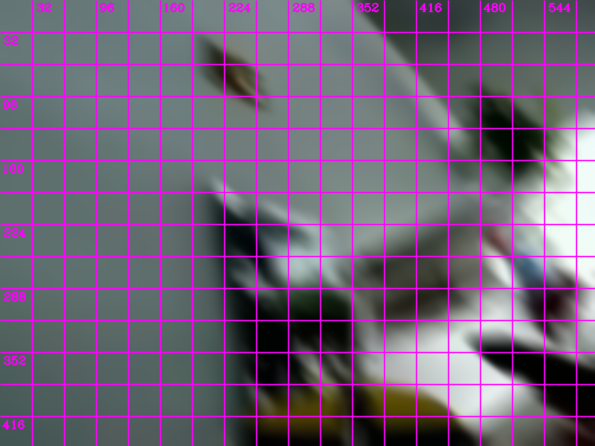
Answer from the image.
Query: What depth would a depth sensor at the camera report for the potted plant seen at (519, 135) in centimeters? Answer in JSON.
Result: {"result_cm": 94.3}
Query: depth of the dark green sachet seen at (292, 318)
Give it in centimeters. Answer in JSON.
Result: {"result_cm": 25.8}
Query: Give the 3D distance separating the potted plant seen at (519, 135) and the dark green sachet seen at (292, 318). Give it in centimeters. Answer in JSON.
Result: {"result_cm": 96.5}
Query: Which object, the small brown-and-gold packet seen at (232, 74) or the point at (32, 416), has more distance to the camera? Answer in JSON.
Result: {"result": "small brown-and-gold packet seen at (232, 74)"}
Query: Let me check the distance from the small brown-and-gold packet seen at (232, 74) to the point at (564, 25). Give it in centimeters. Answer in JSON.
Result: {"result_cm": 308.0}
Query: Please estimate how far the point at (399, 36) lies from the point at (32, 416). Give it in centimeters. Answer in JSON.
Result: {"result_cm": 358.5}
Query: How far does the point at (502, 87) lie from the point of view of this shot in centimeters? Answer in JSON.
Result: {"result_cm": 250.2}
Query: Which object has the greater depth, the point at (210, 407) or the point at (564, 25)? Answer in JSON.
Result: {"result": "point at (564, 25)"}
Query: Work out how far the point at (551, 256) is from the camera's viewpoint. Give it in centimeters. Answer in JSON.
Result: {"result_cm": 213.8}
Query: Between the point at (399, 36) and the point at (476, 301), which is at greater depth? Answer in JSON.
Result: {"result": "point at (399, 36)"}
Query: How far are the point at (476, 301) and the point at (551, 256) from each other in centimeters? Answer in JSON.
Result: {"result_cm": 235.0}
